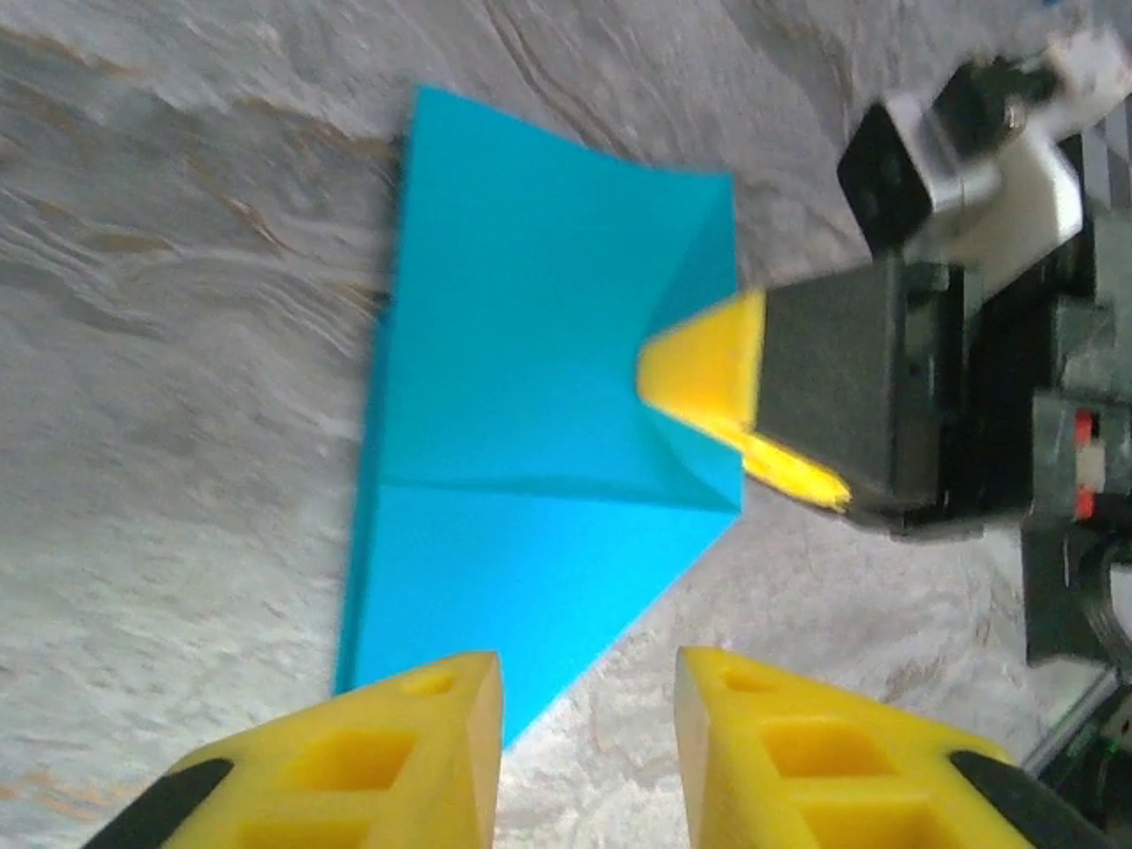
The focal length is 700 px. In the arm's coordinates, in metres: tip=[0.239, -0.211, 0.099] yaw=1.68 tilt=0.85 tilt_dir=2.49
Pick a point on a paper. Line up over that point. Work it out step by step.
Paper: pixel (533, 407)
Where the gripper would land: (365, 617)
Offset right in the image ≈ 0.040 m
Offset up in the image ≈ 0.050 m
Image right, in the arm's axes = (cos(yaw), sin(yaw)) = (cos(1.68), sin(1.68)) = (-0.109, 0.994)
Image up, in the arm's axes = (-sin(yaw), cos(yaw)) = (-0.994, -0.109)
Move = offset right × image right + offset up × image up = 0.040 × (-0.109, 0.994) + 0.050 × (-0.994, -0.109) = (-0.054, 0.034) m
Target = tip + move = (0.239, -0.211) + (-0.054, 0.034) = (0.185, -0.177) m
Distance to move = √((-0.054)² + 0.034²) = 0.064 m
Lined up to begin with (within 0.02 m)? 0.064 ≥ 0.02, so no
